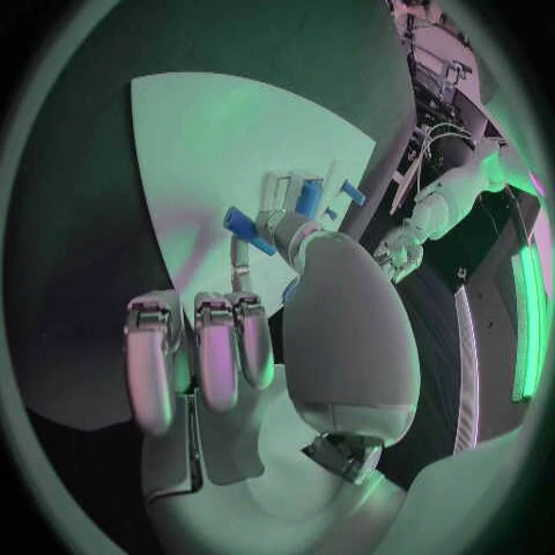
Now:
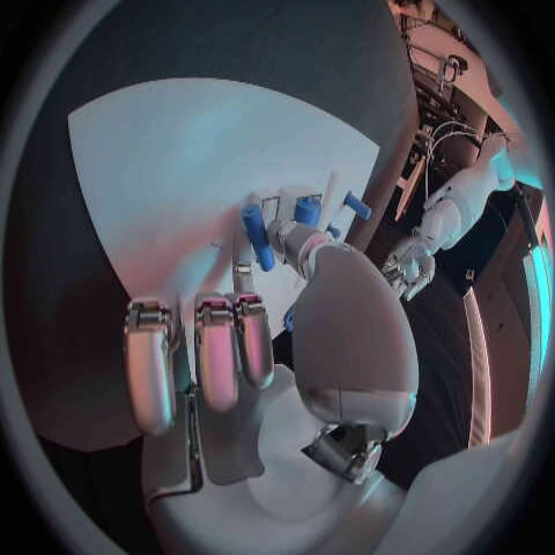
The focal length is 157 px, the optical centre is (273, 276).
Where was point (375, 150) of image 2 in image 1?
[371, 145]
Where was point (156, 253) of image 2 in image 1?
[189, 214]
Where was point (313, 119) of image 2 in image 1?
[319, 117]
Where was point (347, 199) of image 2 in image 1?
[344, 186]
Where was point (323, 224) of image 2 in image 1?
[322, 207]
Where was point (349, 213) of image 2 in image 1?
[346, 199]
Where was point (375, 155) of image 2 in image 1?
[371, 149]
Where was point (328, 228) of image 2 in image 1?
[327, 210]
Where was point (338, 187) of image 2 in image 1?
[336, 175]
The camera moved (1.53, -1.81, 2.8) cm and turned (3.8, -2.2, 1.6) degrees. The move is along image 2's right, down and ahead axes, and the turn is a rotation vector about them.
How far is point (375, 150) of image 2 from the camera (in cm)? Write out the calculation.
In image 1: (371, 145)
Lens distortion: too large to triangulate
Depth ≈ 21.8 cm
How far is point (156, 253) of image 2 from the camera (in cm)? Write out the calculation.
In image 1: (189, 214)
Lens distortion: too large to triangulate
Depth ≈ 8.9 cm
